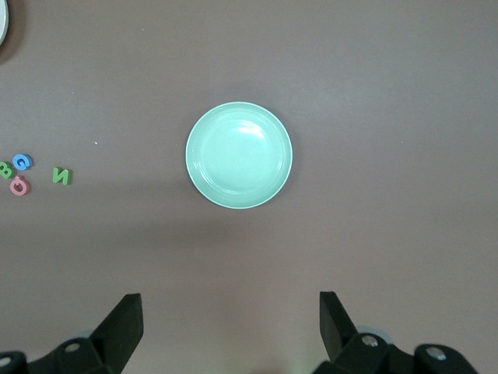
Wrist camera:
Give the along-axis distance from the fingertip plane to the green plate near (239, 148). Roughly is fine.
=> 427 mm.
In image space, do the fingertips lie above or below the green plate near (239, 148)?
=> Below.
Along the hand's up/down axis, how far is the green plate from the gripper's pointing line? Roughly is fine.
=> 87 mm up.
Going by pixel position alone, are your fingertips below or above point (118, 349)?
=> Above.
